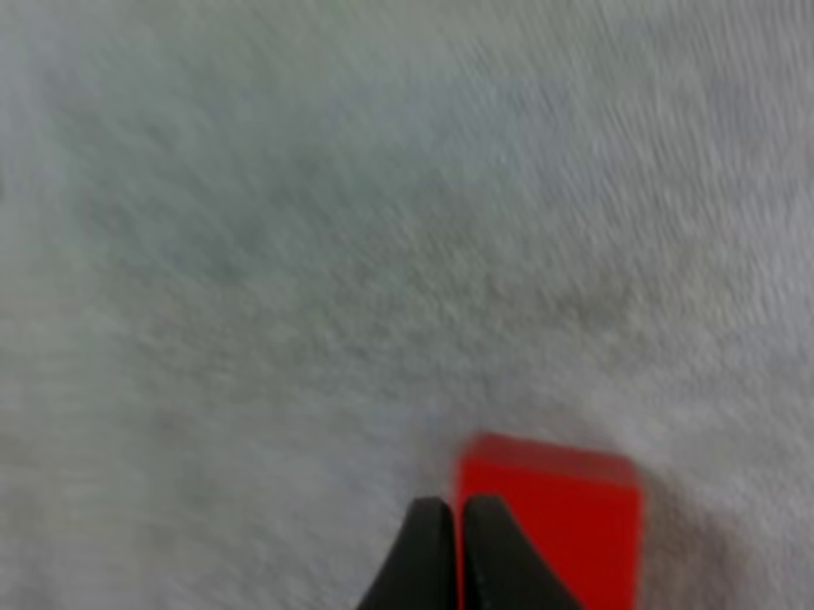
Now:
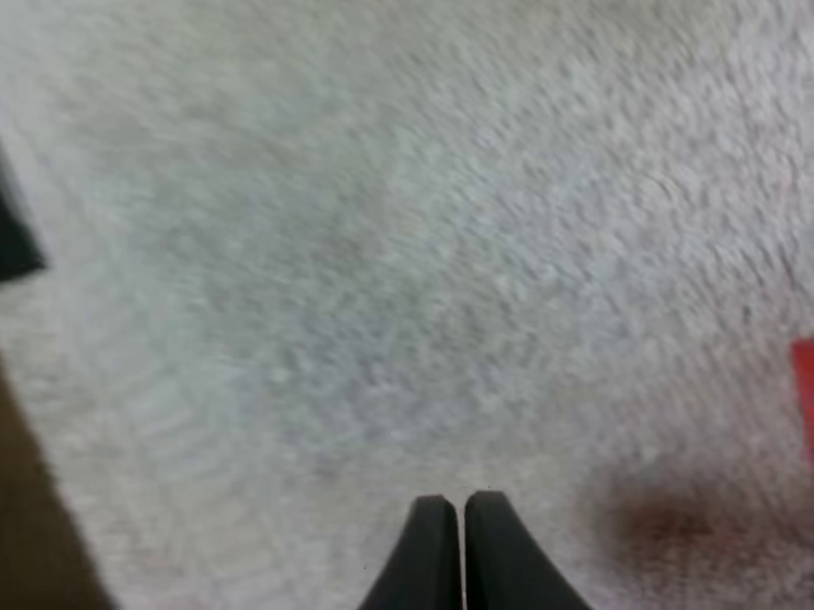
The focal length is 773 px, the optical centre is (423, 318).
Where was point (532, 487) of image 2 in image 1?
[290, 456]
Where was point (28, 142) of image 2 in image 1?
[42, 110]
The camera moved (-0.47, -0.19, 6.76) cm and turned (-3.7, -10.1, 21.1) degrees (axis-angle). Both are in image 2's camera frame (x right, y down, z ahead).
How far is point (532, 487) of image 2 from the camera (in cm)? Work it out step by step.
Match in image 1: (290, 456)
Lens distortion: small
With the camera's turn undone = (290, 456) rotated by (3.7, 10.1, -21.1) degrees = (473, 418)
Parallax in y = 418 - 487 = -69 px
Pixels from centre = 418 - 318 = 100 px
Depth = (focal length * move down - pixels from centre * move ahead) / parallax = (773 * (-0.19) - 100 * 6.76) / (-69) = (-146.87 - 676) / (-69) = -822.87 / (-69) = 11.9 cm
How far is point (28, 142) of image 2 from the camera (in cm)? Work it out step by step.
Match in image 1: (42, 110)
Lens distortion: small
With the camera's turn undone = (42, 110) rotated by (3.7, 10.1, -21.1) degrees = (139, 193)
Parallax in x = 139 - 28 = 111 px
Pixels from centre = 139 - 423 = -284 px
Depth = (focal length * move right - pixels from centre * move ahead) / parallax = (773 * (-0.47) - (-284) * 6.76) / 111 = (-363.31 - (-1919.84)) / 111 = 1556.53 / 111 = 14.0 cm
